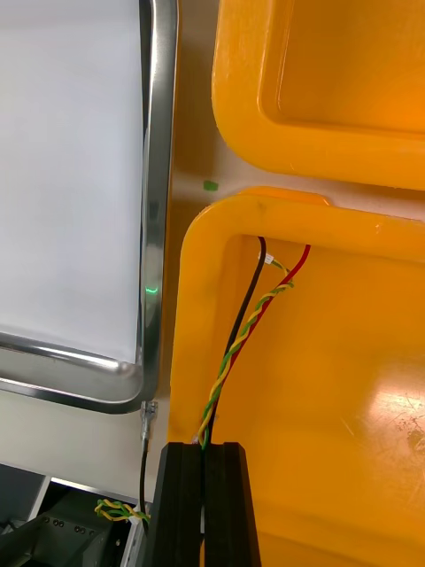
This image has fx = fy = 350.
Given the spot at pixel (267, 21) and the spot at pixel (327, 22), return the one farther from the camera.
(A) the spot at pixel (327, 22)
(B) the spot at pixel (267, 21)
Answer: (A)
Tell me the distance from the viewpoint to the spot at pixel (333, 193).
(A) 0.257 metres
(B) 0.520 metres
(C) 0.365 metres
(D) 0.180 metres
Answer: (D)
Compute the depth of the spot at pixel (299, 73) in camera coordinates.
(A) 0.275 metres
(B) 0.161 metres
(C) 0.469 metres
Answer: (B)
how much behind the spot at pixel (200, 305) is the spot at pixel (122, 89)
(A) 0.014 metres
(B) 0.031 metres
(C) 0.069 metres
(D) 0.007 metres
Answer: (B)
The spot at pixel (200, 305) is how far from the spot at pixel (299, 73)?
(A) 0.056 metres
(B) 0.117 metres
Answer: (B)
